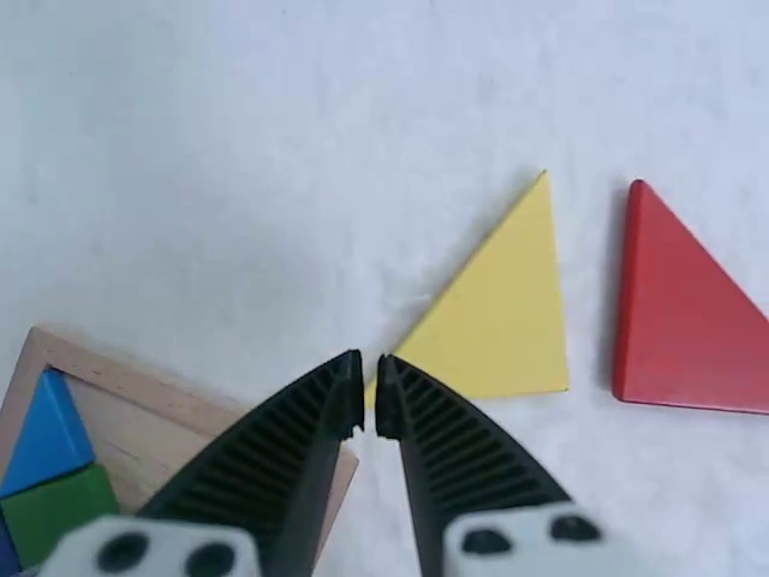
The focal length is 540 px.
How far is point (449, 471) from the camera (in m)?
0.09
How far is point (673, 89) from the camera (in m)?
0.17
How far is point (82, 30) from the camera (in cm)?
20.1
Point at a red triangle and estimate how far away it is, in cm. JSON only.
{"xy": [678, 307], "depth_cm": 16.8}
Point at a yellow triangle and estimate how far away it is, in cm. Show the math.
Position in the image: (499, 320)
Edge pixels: (467, 260), (565, 342)
Size in pixels = √((565 - 467)² + (342 - 260)²) = 128 px
Real size ≈ 4.1 cm
Distance = focal length × real size / size in pixels = 540 × 4.1 / 128 = 17.3 cm
